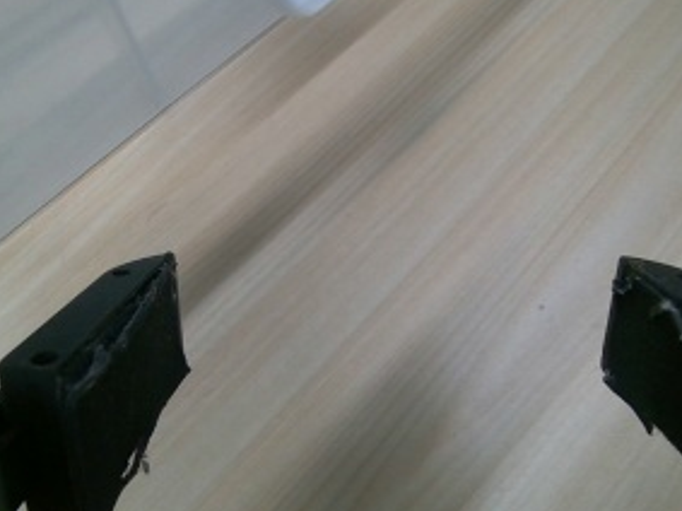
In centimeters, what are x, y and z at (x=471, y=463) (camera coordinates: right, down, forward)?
(3.8, 6.1, 15.3)

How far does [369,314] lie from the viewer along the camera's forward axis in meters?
0.17

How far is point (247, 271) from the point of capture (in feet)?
0.55

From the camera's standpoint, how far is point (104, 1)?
0.20 meters

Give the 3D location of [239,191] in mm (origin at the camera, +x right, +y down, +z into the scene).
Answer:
(-34, -21, 176)

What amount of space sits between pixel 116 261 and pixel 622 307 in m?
0.14

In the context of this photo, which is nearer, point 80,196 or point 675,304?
point 675,304

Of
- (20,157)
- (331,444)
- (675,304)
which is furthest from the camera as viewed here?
(20,157)

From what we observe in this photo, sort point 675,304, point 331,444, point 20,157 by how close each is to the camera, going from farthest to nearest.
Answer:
1. point 20,157
2. point 331,444
3. point 675,304

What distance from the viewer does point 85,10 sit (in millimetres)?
195

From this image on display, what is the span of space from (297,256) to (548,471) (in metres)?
0.10

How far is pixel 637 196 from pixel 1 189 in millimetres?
216

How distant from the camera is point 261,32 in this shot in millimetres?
194

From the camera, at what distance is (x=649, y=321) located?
0.268 feet

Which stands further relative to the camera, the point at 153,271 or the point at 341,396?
the point at 341,396

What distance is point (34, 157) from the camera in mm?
176

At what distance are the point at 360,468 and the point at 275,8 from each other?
0.17 metres

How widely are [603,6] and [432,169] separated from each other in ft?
0.34

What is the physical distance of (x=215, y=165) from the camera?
7.02 inches

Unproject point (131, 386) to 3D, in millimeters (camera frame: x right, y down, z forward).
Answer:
(-31, 19, 78)

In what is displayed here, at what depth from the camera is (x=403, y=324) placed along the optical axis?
0.17 metres

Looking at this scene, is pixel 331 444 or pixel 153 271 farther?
pixel 331 444

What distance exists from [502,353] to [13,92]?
0.617 feet
